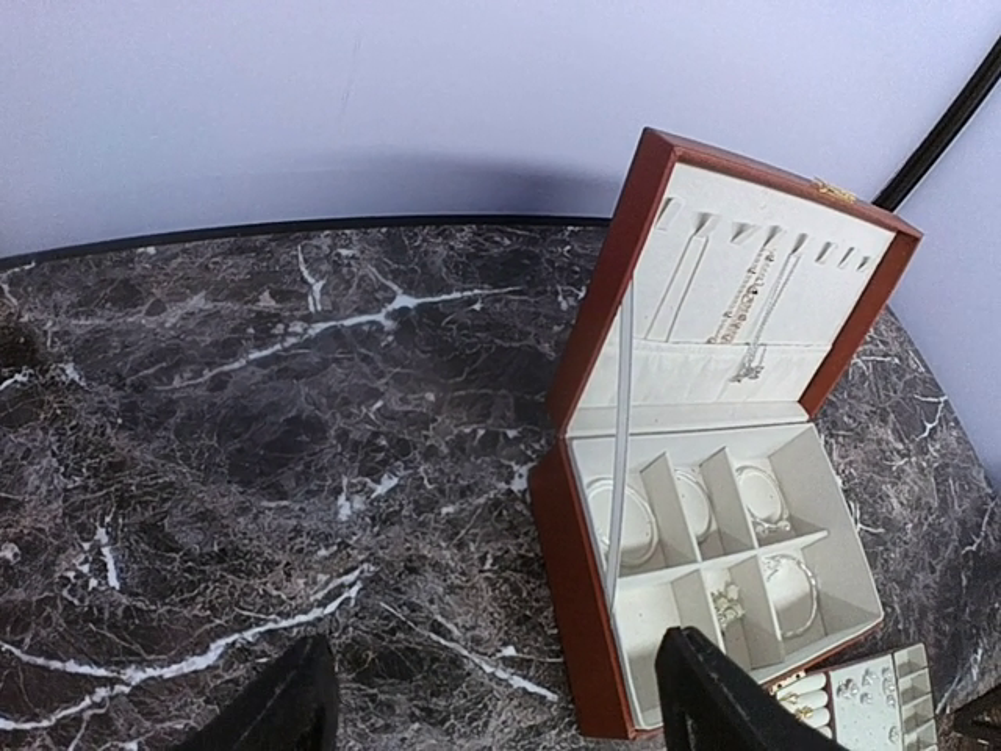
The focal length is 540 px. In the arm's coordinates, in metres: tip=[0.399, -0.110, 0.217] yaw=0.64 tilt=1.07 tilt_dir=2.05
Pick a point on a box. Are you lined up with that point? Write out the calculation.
Box: pixel (676, 501)
Spot straight below the gripper: (388, 696)
Offset right in the image ~ 0.177 m
Offset up in the image ~ 0.122 m
Image right, in the arm's axes = (cos(yaw), sin(yaw)) = (cos(0.64), sin(0.64)) = (0.802, 0.597)
Image up, in the arm's axes = (-sin(yaw), cos(yaw)) = (-0.597, 0.802)
Move = offset right * image right + offset up * image up = 0.177 * (0.802, 0.597) + 0.122 * (-0.597, 0.802) = (0.069, 0.204) m
New position = tip + move = (0.399, -0.110) + (0.069, 0.204) = (0.468, 0.094) m
Length of the move = sqrt(0.069**2 + 0.204**2) = 0.215 m
Lined up (within 0.02 m)? 0.215 >= 0.02, so no
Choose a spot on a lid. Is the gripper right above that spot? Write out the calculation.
Lid: pixel (745, 277)
Spot straight below the gripper: (388, 696)
Offset right in the image ~ 0.163 m
Offset up in the image ~ 0.200 m
Image right, in the arm's axes = (cos(yaw), sin(yaw)) = (cos(0.64), sin(0.64)) = (0.802, 0.597)
Image up, in the arm's axes = (-sin(yaw), cos(yaw)) = (-0.597, 0.802)
Move = offset right * image right + offset up * image up = 0.163 * (0.802, 0.597) + 0.200 * (-0.597, 0.802) = (0.011, 0.258) m
New position = tip + move = (0.399, -0.110) + (0.011, 0.258) = (0.410, 0.148) m
Length of the move = sqrt(0.011**2 + 0.258**2) = 0.258 m
Lined up (within 0.02 m)? 0.258 >= 0.02, so no
